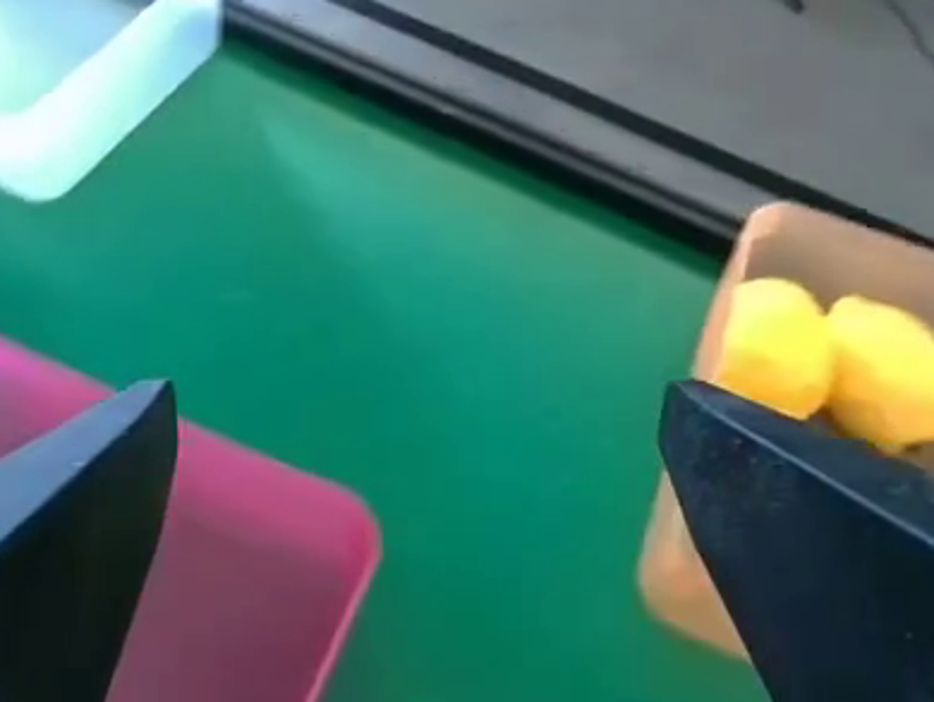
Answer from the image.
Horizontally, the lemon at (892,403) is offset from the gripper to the right.
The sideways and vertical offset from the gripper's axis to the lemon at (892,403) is 211 mm to the right and 102 mm down.
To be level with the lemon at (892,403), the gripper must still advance 194 mm.
